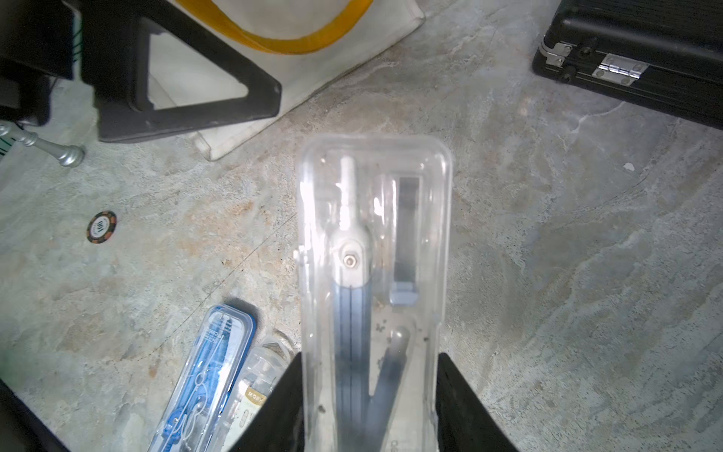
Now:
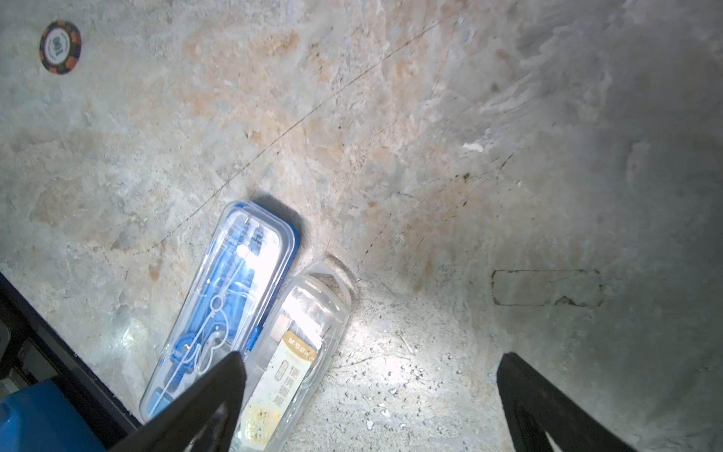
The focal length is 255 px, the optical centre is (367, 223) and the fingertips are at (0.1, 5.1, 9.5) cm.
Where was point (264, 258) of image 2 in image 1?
[232, 340]
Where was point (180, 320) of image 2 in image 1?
[171, 403]
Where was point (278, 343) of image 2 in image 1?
[241, 400]
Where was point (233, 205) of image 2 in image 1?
[213, 308]
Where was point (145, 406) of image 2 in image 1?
out of view
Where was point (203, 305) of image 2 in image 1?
[190, 383]
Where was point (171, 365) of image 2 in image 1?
[163, 440]
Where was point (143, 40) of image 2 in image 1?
[159, 216]
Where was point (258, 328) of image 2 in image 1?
[227, 393]
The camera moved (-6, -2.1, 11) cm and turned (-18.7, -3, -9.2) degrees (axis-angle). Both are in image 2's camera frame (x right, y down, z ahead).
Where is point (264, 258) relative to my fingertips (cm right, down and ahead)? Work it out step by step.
Match in image 1: (232, 340)
Lens distortion: small, but non-square pixels can throw off triangulation
Estimated depth ~ 15.7 cm
Right of the camera ~ -6.4 cm
Down from the camera ~ 2.0 cm
From the fingertips = (right, down, depth) - fingertips = (-6.4, 2.0, 15.7) - (0.1, 5.1, 9.5) = (-6.5, -3.1, 6.2) cm
Between the fingers? no
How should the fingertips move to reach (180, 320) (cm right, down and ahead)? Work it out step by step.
Match in image 1: (171, 403)
Lens distortion: small, but non-square pixels can throw off triangulation
Estimated depth ~ 16.8 cm
Right of the camera ~ -12.4 cm
Down from the camera ~ 6.0 cm
From the fingertips = (right, down, depth) - fingertips = (-12.4, 6.0, 16.8) - (0.1, 5.1, 9.5) = (-12.5, 0.9, 7.3) cm
Between the fingers? no
